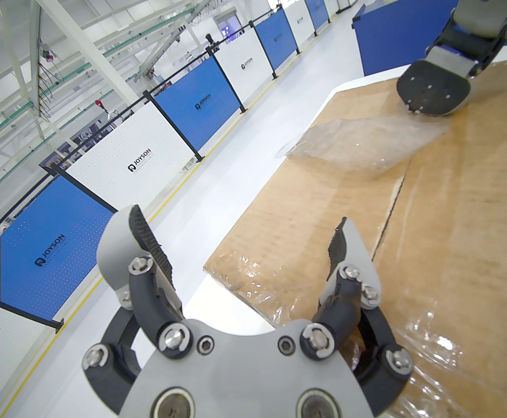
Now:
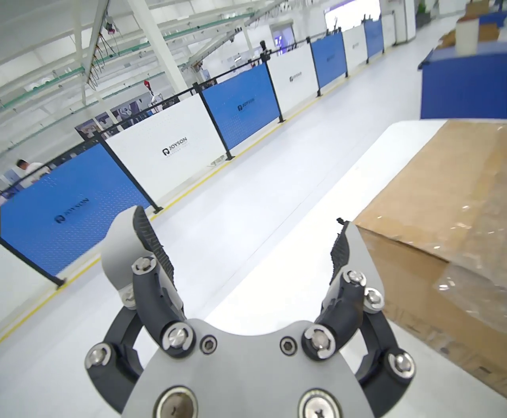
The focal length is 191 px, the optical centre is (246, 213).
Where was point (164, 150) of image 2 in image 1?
[130, 166]
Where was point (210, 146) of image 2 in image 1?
[176, 151]
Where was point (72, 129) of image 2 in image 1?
[36, 167]
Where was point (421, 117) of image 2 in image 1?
[364, 73]
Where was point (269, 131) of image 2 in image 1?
[233, 123]
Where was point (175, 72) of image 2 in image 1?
[123, 85]
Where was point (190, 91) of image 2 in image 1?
[141, 100]
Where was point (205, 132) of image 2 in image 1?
[168, 139]
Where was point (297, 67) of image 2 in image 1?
[246, 53]
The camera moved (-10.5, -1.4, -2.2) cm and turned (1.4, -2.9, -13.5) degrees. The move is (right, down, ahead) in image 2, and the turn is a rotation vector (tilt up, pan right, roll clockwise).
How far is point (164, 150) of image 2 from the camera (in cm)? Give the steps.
Same point in image 1: (130, 166)
Lens distortion: small
Corrected for the turn = (130, 166) rotated by (-1.4, 2.9, 13.5) degrees = (157, 148)
Shift in x = 157 - 164 = -7 px, too small to triangulate
Estimated depth ≈ 254.0 cm
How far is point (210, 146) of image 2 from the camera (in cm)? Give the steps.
Same point in image 1: (176, 151)
Lens distortion: small
Corrected for the turn = (176, 151) rotated by (-1.4, 2.9, 13.5) degrees = (203, 144)
Shift in x = 203 - 210 = -7 px, too small to triangulate
Estimated depth ≈ 285.7 cm
